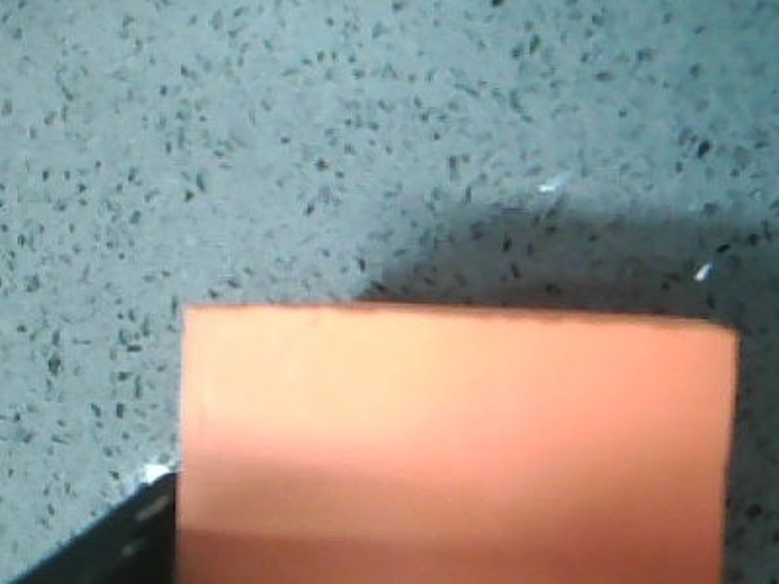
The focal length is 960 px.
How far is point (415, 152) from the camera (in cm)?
16.1
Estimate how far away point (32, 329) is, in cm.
16.7
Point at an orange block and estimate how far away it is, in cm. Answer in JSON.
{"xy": [450, 511], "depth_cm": 9.3}
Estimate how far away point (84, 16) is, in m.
0.168
